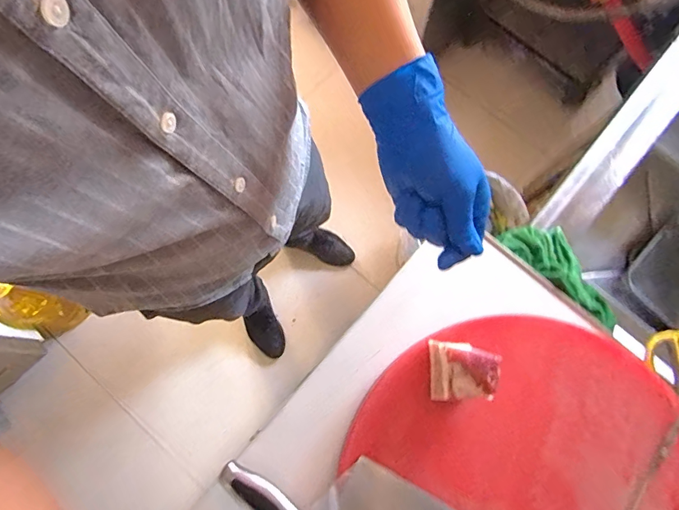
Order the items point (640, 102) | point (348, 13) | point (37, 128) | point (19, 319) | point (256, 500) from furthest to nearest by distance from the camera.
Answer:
point (19, 319) > point (640, 102) > point (256, 500) > point (348, 13) > point (37, 128)

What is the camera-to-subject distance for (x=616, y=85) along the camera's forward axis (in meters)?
1.38

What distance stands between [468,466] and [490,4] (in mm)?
1773

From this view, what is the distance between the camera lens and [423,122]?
316 mm

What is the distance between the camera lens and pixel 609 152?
645mm

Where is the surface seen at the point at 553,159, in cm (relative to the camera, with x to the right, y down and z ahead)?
(80.0, -35.7, 151.2)

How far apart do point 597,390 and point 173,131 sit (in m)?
0.50

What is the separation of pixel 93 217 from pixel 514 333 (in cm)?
43.3

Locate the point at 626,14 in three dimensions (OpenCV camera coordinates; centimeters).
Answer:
(78.1, -65.3, 110.1)

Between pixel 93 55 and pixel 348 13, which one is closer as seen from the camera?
pixel 93 55

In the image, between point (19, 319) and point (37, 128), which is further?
point (19, 319)

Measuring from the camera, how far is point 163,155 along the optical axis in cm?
24.1

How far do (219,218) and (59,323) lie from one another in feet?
4.14

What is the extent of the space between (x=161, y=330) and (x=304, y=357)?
46.2 cm

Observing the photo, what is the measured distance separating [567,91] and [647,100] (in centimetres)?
98.4

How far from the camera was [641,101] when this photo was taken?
678 mm

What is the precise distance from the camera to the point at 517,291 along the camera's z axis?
519mm

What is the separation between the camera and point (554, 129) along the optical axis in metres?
1.54

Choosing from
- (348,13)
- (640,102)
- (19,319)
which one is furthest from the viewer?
(19,319)

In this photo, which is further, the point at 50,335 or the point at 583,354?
the point at 50,335

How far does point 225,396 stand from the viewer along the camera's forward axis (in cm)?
122.8

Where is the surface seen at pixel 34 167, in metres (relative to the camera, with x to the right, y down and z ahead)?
(-0.137, -0.040, 0.182)

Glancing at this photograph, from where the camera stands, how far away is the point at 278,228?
0.40 meters
